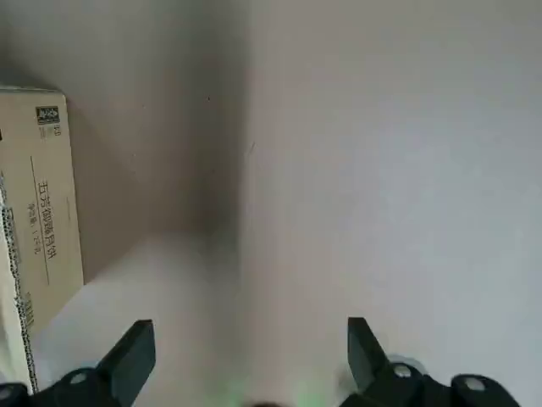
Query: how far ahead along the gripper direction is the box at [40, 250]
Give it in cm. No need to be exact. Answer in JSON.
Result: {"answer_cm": 30}
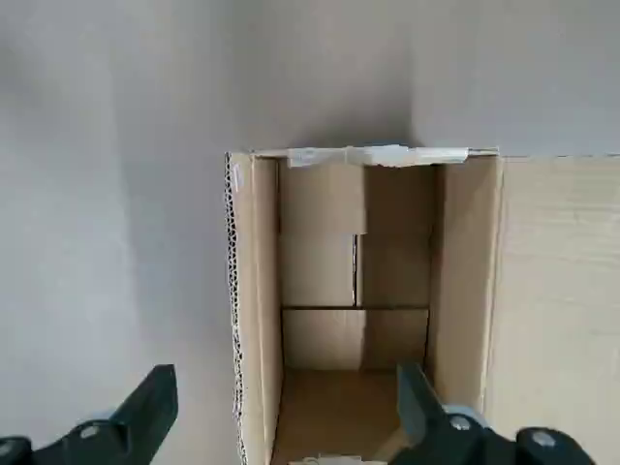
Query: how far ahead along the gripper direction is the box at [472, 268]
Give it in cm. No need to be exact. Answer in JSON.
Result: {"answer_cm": 23}
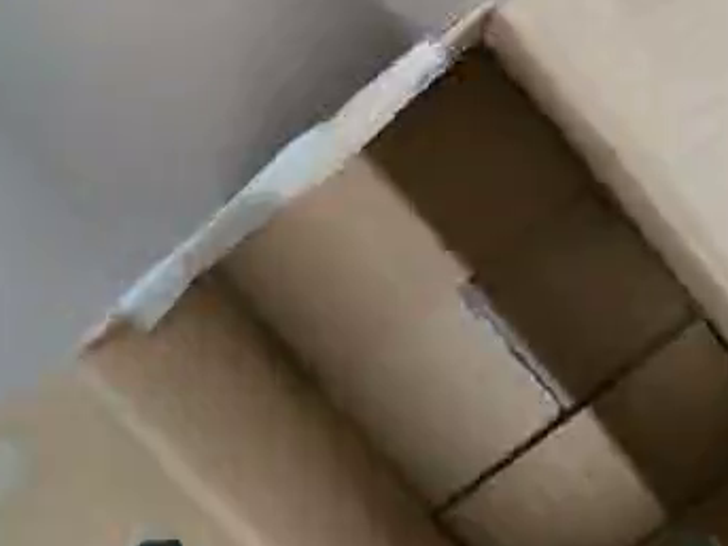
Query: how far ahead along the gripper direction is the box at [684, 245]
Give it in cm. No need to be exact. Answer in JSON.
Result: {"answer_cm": 20}
